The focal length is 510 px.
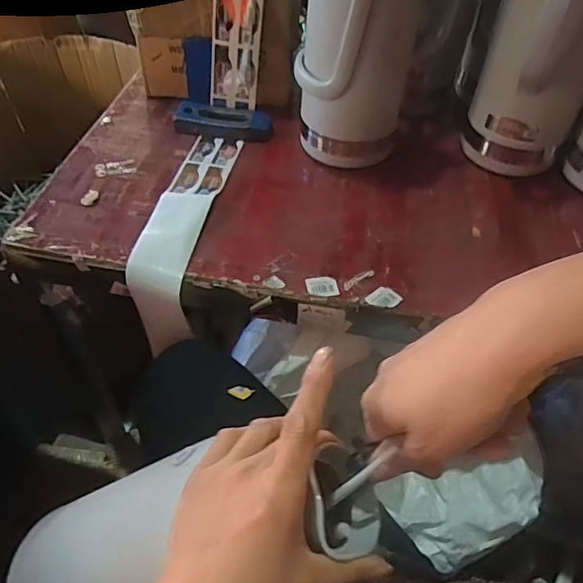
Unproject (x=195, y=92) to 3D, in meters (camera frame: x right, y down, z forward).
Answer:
(-0.146, -0.301, 0.774)

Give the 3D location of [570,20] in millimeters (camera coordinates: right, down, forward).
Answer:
(297, -288, 544)

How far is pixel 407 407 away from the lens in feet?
0.86

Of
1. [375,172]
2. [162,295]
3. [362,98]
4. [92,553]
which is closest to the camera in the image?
[92,553]

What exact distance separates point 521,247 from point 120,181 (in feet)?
1.66

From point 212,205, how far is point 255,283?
137mm

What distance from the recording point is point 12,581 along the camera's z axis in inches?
16.71

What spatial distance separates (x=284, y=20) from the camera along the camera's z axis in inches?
28.28

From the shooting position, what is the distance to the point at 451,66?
76.6 centimetres

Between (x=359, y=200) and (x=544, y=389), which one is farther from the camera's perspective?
(x=544, y=389)

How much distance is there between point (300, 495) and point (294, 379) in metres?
0.36

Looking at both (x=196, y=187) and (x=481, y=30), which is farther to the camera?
(x=481, y=30)

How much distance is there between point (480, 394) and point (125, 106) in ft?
2.37

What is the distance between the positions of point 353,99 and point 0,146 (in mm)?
973

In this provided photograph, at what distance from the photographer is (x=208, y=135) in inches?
29.07

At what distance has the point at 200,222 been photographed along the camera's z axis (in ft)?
2.00

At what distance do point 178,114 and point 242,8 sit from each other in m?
0.17

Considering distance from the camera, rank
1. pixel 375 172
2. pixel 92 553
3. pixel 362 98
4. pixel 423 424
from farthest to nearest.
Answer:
pixel 375 172 > pixel 362 98 > pixel 92 553 > pixel 423 424

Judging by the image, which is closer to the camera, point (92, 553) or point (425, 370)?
point (425, 370)

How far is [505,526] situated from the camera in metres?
0.61

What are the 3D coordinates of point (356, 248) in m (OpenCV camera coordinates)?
(0.076, -0.050, 0.599)

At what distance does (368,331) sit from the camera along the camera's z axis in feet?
1.88

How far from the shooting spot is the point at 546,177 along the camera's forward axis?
698mm
